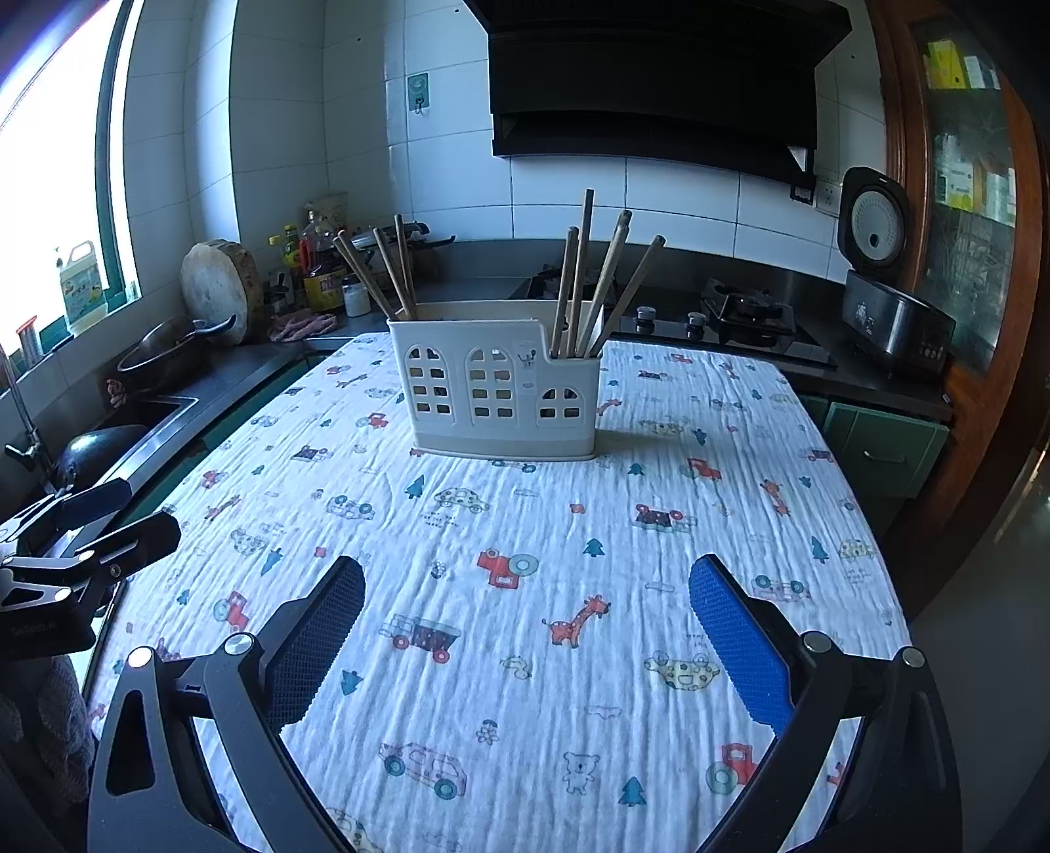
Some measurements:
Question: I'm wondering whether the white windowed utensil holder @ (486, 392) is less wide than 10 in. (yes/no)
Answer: yes

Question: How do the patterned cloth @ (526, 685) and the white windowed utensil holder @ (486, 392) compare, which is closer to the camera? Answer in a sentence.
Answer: Comparing the patterned cloth @ (526, 685) with the white windowed utensil holder @ (486, 392), the nearer to the camera is the patterned cloth.

